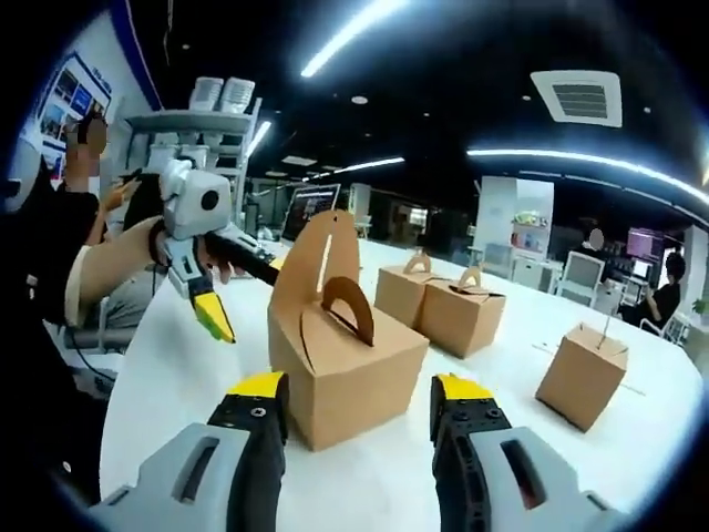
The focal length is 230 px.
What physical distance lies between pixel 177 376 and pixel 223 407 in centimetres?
17.9

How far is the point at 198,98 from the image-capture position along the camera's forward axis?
1428 mm

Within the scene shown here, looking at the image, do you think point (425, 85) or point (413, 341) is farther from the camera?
point (425, 85)

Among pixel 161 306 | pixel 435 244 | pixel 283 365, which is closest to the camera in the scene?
pixel 283 365

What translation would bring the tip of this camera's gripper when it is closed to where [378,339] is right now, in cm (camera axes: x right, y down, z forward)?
(0.2, -0.4, 3.3)

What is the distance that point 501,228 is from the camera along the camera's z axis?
4481mm

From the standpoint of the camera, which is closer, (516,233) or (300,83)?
(300,83)

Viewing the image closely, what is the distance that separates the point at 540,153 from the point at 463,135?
1386 millimetres

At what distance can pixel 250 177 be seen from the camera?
5.43m

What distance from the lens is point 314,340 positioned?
14.8 centimetres

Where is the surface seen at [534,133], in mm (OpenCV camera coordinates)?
(2563, -1966, 2274)

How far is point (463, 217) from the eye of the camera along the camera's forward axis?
203.66 inches

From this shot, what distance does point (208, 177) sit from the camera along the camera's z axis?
0.643ft

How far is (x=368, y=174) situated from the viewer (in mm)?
5688

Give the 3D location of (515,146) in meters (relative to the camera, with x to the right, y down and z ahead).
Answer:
(2.664, -2.062, 2.938)

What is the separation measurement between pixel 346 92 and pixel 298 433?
3584 millimetres

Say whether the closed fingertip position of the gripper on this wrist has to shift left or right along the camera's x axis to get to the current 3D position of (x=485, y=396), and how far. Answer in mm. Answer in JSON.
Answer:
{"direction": "right", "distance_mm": 41}

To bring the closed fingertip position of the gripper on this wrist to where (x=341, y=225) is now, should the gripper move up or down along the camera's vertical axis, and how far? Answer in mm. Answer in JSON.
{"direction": "up", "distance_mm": 89}

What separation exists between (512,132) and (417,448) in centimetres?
397.9

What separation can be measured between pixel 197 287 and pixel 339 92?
138.13 inches

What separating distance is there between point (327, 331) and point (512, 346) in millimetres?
339

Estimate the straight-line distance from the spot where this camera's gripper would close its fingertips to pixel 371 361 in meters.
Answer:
0.01

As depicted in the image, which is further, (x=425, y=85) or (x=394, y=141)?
(x=394, y=141)

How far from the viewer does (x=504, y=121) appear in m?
2.35

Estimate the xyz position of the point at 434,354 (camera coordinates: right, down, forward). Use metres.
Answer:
(0.104, 0.119, 0.297)

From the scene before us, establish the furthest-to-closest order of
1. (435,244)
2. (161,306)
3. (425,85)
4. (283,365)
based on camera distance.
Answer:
(435,244)
(425,85)
(161,306)
(283,365)

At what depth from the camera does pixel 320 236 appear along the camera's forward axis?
0.18m
